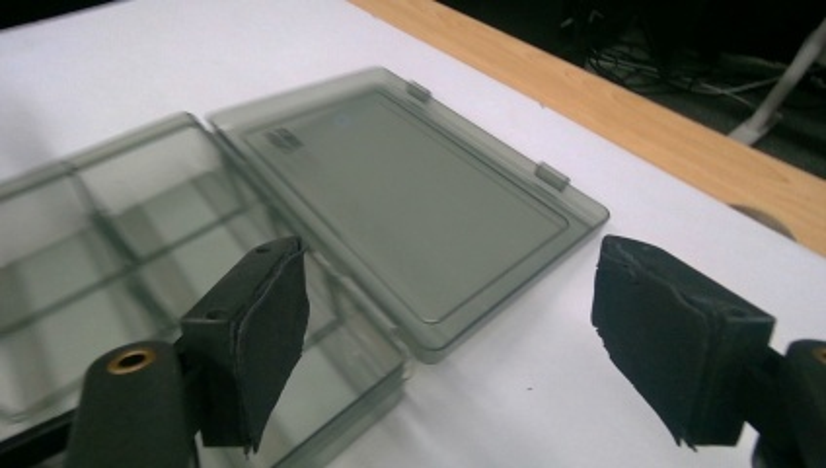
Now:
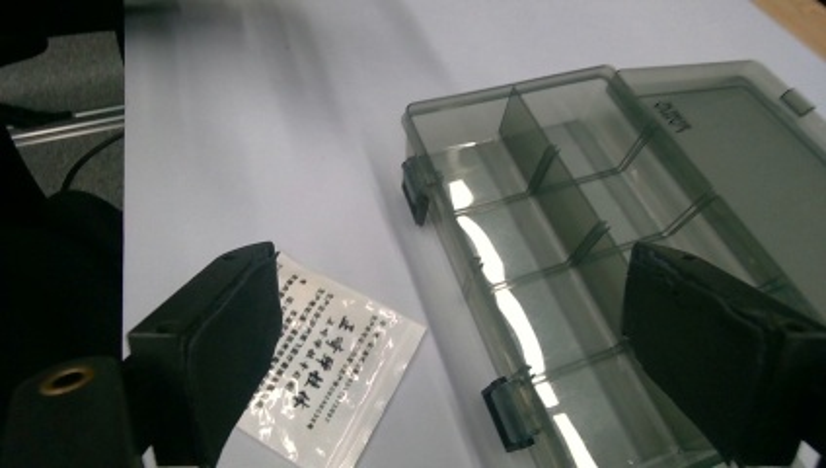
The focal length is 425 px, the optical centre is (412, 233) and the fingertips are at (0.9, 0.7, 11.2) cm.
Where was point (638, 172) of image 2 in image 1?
[264, 206]
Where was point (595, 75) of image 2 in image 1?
[181, 124]
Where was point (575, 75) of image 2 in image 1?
[155, 132]
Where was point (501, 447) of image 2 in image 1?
out of view
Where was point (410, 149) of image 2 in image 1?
out of view
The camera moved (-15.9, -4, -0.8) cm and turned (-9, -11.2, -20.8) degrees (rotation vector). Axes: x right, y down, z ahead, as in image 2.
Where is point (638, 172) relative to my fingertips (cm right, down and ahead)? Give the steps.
In image 1: (264, 206)
Lens distortion: small
With the camera's turn undone = (264, 206) rotated by (9, 11.2, 20.8) degrees = (378, 106)
Disparity in x = 378 - 638 = -260 px
Pixels from centre = 378 - 412 = -34 px
Depth = (focal length × move right - pixels from centre × move ahead) / disparity = (425 × (-15.9) - (-34) × (-0.8)) / (-260) = (-6757.5 - 27.2) / (-260) = -6784.7 / (-260) = 26.1 cm
Right of the camera = (x - centre x) × depth / focal length = (638 - 412) × 26.1 / 425 = 13.9 cm
Down from the camera = (y - centre y) × depth / focal length = (172 - 233) × 26.1 / 425 = -3.7 cm
Offset = (right, down, depth) - fingertips = (13.9, -3.7, 26.1) - (0.9, 0.7, 11.2) = (13.0, -4.4, 14.9) cm
Between the fingers? no
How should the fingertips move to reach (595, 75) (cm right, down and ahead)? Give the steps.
In image 1: (181, 124)
Lens distortion: small
With the camera's turn undone = (181, 124) rotated by (9, 11.2, 20.8) degrees = (330, 0)
Disparity in x = 330 - 595 = -265 px
Pixels from centre = 330 - 412 = -82 px
Depth = (focal length × move right - pixels from centre × move ahead) / disparity = (425 × (-15.9) - (-82) × (-0.8)) / (-265) = (-6757.5 - 65.6) / (-265) = -6823.1 / (-265) = 25.7 cm
Right of the camera = (x - centre x) × depth / focal length = (595 - 412) × 25.7 / 425 = 11.1 cm
Down from the camera = (y - centre y) × depth / focal length = (75 - 233) × 25.7 / 425 = -9.6 cm
Offset = (right, down, depth) - fingertips = (11.1, -9.6, 25.7) - (0.9, 0.7, 11.2) = (10.2, -10.3, 14.5) cm
Between the fingers? no
